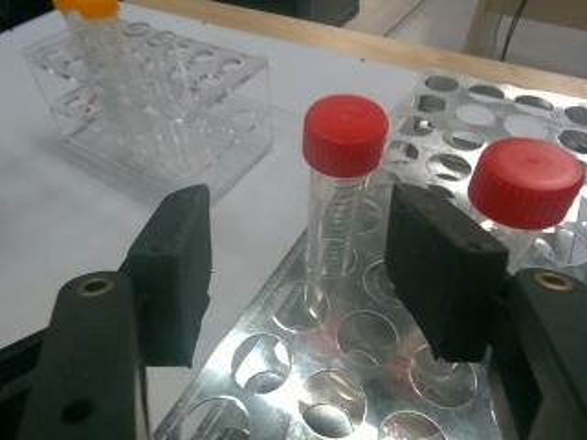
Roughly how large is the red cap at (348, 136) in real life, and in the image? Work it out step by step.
Physical size ≈ 2.0 cm
Endpoints: (303, 136), (384, 136)
Size in the image = 384 - 303 = 81 px
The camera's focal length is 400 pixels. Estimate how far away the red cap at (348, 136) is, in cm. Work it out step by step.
Distance = focal length * physical size / size in the image = 400 * 2.0 / 81 = 9.9 cm
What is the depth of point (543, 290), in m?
0.068
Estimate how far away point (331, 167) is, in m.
0.099
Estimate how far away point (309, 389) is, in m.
0.116
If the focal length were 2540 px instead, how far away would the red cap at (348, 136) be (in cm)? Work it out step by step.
Distance = focal length * physical size / size in the image = 2540 * 2.0 / 81 = 62.7 cm
